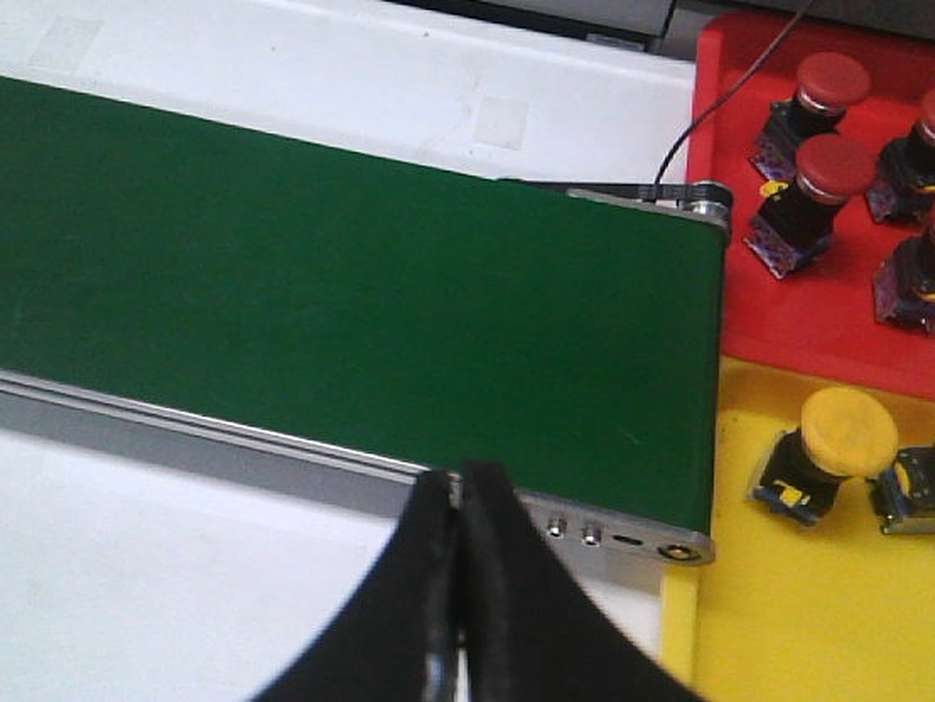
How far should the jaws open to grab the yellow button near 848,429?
36mm wide.
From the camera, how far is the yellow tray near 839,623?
About 363mm.
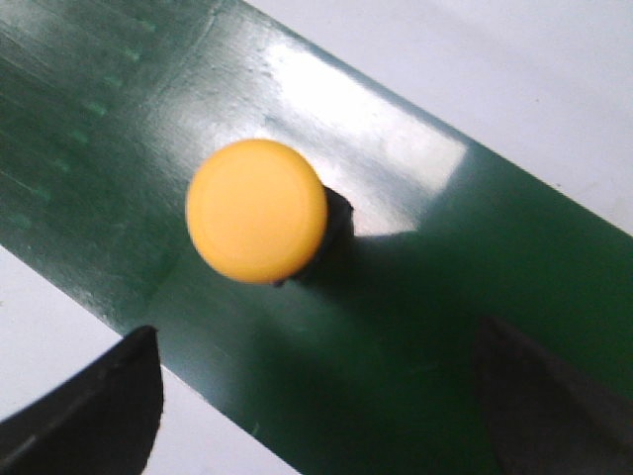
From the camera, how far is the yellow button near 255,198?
About 113mm.
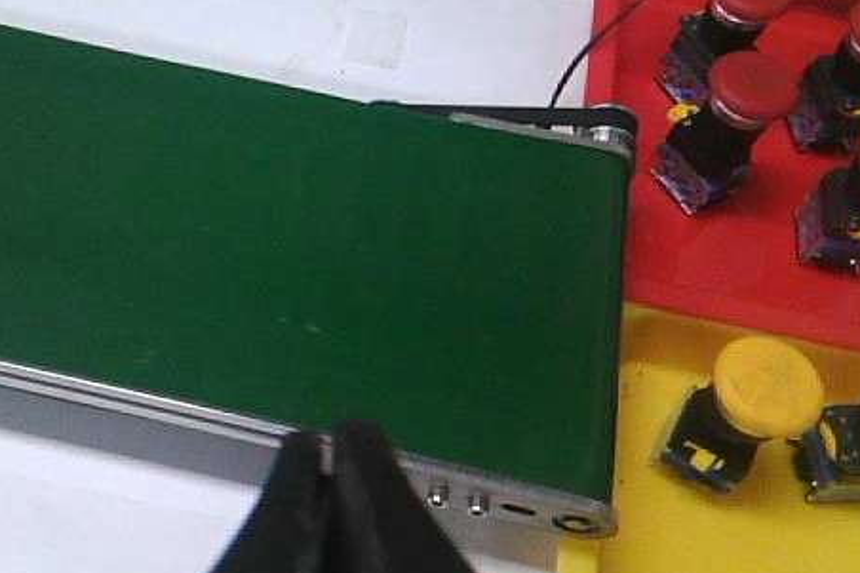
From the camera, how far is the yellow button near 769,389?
About 327mm.
